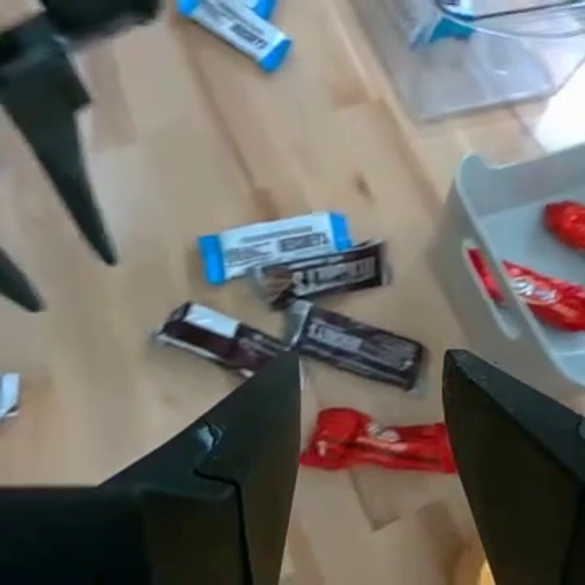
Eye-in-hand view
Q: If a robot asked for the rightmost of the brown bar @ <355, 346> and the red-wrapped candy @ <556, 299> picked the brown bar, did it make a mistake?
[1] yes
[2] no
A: 1
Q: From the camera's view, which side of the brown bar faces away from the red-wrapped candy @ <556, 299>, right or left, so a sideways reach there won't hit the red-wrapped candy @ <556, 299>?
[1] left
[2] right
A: 1
